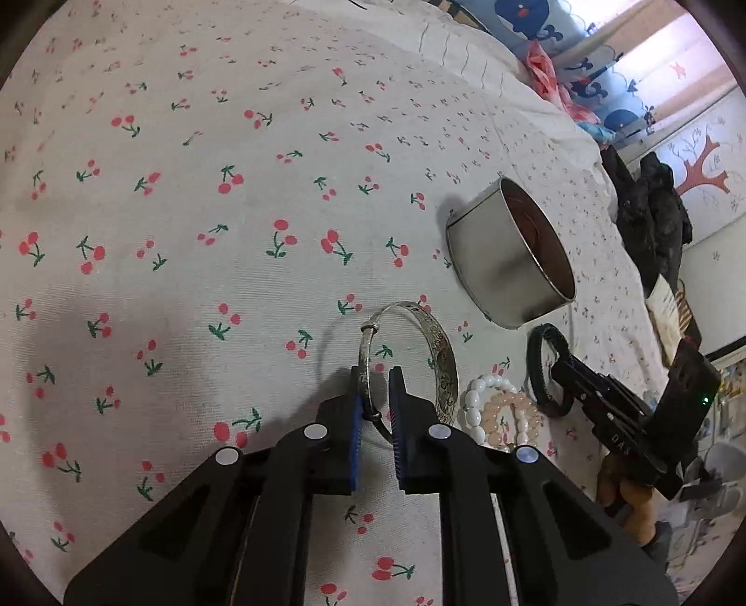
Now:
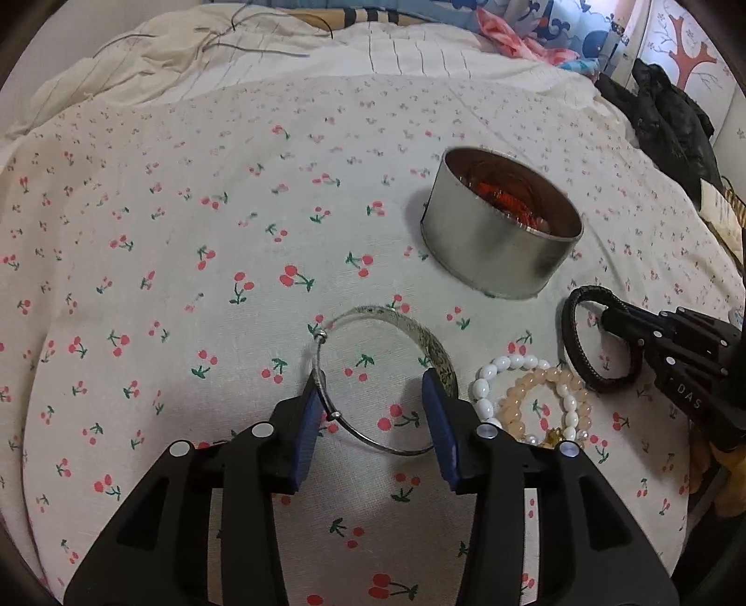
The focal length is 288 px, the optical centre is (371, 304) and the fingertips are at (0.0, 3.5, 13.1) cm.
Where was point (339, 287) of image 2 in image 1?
[375, 271]
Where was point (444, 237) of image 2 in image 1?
[468, 252]
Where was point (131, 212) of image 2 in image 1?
[148, 91]
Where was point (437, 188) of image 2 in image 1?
[481, 207]
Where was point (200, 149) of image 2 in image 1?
[247, 53]
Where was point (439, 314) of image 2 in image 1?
[453, 324]
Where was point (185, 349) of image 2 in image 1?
[188, 290]
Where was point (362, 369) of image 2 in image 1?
[380, 359]
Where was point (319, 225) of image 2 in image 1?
[366, 197]
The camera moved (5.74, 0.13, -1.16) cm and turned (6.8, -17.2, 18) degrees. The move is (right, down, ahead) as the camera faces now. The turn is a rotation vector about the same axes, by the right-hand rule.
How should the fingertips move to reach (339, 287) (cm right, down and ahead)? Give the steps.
Match in image 1: (375, 271)
Lens distortion: small
Corrected for the turn = (375, 271) rotated by (-6.8, 17.2, -18) degrees = (457, 291)
Disparity in x = 457 − 339 = 118 px
Pixels from centre = 457 − 371 = 86 px
Depth = (focal length × move right − pixels from centre × move ahead) ÷ disparity = (288 × 5.74 − 86 × (-1.16)) ÷ 118 = (1653.12 − (-99.76)) ÷ 118 = 1752.88 ÷ 118 = 14.9 cm
Right of the camera = (x − centre x) × depth ÷ focal length = (339 − 371) × 14.9 ÷ 288 = -1.7 cm
Down from the camera = (y − centre y) × depth ÷ focal length = (287 − 304) × 14.9 ÷ 288 = -0.9 cm
Offset = (right, down, depth) − fingertips = (-1.7, -0.9, 14.9) − (0.0, 3.5, 13.1) = (-1.7, -4.4, 1.8) cm
Between the fingers? no
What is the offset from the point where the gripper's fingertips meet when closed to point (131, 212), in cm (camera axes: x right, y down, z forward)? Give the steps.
Match in image 1: (148, 91)
Lens distortion: significant, but it mostly cancels in the depth
Corrected for the turn = (148, 91) rotated by (-6.8, 17.2, -18) degrees = (235, 218)
Disparity in x = 235 − 131 = 104 px
Pixels from centre = 235 − 371 = -136 px
Depth = (focal length × move right − pixels from centre × move ahead) ÷ disparity = (288 × 5.74 − (-136) × (-1.16)) ÷ 104 = (1653.12 − 157.76) ÷ 104 = 1495.36 ÷ 104 = 14.4 cm
Right of the camera ≈ -17.1 cm
Down from the camera ≈ -6.5 cm
Offset = (right, down, depth) − fingertips = (-17.1, -6.5, 14.4) − (0.0, 3.5, 13.1) = (-17.1, -10.0, 1.3) cm
Between the fingers? no
